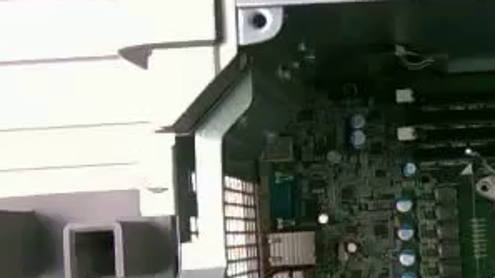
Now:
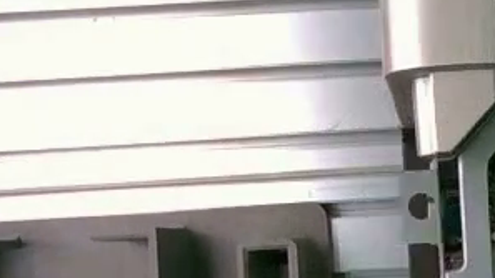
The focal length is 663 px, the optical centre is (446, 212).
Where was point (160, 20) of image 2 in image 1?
[9, 9]
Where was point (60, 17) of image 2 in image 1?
out of view
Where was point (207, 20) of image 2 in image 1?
[55, 9]
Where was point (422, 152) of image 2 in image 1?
[153, 127]
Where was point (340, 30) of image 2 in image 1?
hidden
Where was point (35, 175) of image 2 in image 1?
out of view
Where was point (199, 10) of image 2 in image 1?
out of view
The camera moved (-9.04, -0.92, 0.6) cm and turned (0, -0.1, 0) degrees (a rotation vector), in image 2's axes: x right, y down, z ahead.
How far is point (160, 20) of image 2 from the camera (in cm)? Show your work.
Same point in image 1: (9, 9)
Lens distortion: too large to triangulate
Estimated depth: about 37.4 cm
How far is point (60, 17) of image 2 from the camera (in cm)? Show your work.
Same point in image 1: out of view, so can't triangulate
Estimated depth: about 37.3 cm
